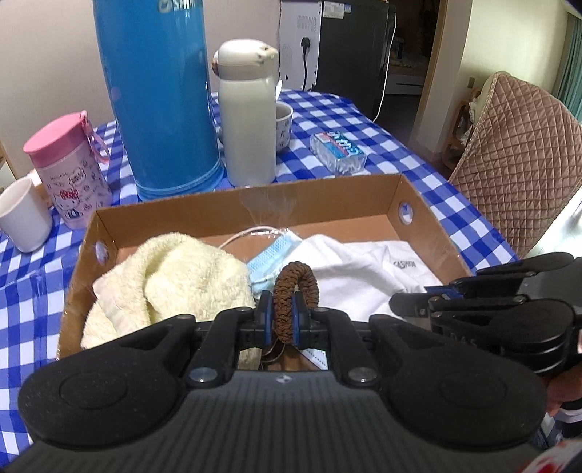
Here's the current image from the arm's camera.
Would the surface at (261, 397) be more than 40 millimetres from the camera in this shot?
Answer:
Yes
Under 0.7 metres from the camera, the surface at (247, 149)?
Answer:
Yes
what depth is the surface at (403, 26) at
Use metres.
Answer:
The camera is 2.511 metres from the surface at (403, 26).
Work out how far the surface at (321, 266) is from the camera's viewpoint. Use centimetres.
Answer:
That's 20.1 centimetres.
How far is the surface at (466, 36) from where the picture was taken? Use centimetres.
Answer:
Its depth is about 109.1 centimetres.
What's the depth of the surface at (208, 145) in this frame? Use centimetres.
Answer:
31.9 centimetres, roughly.
